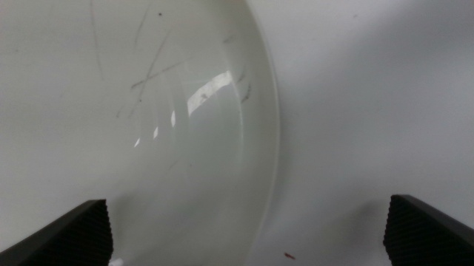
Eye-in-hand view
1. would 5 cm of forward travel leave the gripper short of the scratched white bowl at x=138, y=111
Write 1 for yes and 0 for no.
0
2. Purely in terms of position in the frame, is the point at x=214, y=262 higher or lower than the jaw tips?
The point at x=214, y=262 is lower in the frame.
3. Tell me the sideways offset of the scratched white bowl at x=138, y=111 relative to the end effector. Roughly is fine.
Close to 5 cm to the left.
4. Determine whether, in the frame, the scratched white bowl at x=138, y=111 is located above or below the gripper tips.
The scratched white bowl at x=138, y=111 appears above the gripper tips in the frame.
